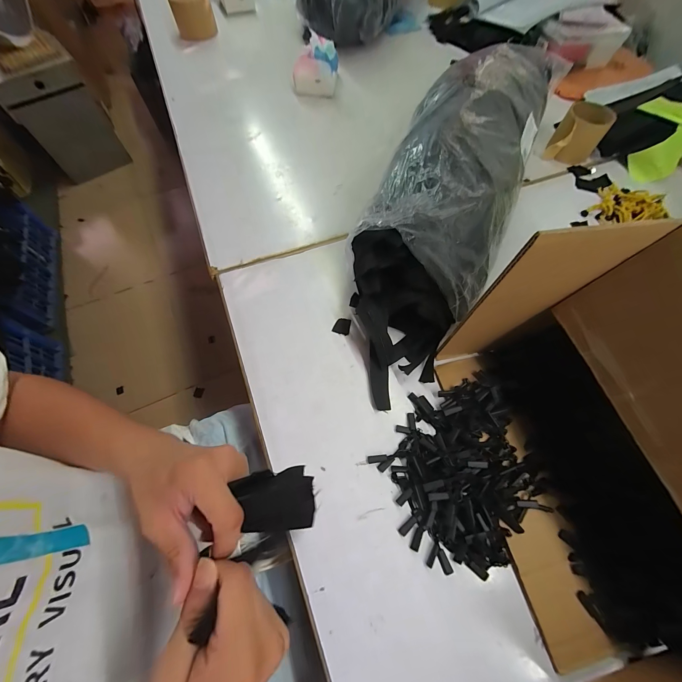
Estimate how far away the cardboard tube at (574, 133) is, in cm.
59.2
